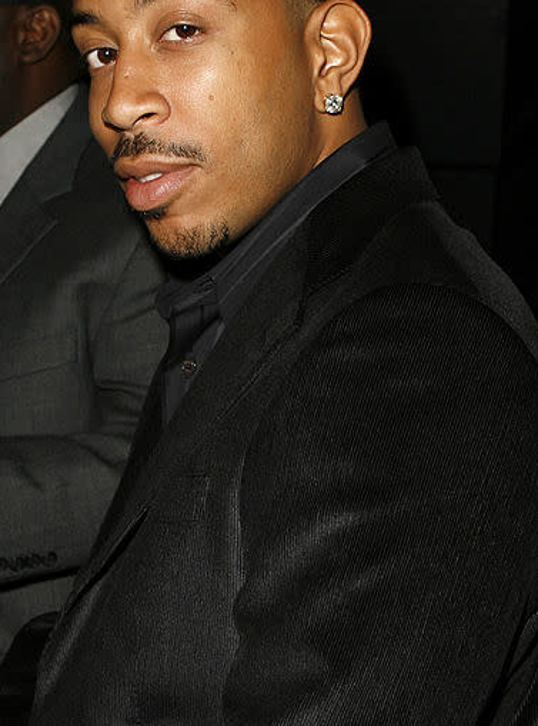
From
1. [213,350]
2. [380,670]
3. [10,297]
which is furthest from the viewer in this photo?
[10,297]

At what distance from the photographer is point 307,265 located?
1.13 metres

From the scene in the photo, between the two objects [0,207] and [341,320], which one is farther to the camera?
[0,207]

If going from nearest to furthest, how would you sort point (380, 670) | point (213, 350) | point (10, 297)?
point (380, 670), point (213, 350), point (10, 297)

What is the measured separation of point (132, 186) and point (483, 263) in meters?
0.33

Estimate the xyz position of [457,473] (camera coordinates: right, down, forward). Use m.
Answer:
(0.12, 0.07, 0.89)

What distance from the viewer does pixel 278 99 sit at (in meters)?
1.23

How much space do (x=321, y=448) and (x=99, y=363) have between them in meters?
1.07

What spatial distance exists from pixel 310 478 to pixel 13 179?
1444 millimetres

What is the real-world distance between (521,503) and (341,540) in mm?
118

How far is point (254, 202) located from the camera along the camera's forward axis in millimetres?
1247

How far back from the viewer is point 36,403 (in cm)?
198

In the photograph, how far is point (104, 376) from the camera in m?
1.95

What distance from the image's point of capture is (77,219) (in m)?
2.02

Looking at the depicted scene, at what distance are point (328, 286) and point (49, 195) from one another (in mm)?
1044

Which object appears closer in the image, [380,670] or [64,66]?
[380,670]

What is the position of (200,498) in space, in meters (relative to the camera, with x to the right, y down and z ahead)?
(-0.05, 0.10, 1.07)

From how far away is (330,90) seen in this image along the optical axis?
49.7 inches

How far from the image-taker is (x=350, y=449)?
90 centimetres

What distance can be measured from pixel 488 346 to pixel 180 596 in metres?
0.29

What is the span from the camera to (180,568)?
3.44 feet

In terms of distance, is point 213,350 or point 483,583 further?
point 213,350

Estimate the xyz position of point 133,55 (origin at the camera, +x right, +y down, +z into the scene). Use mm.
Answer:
(-114, -257, 1227)
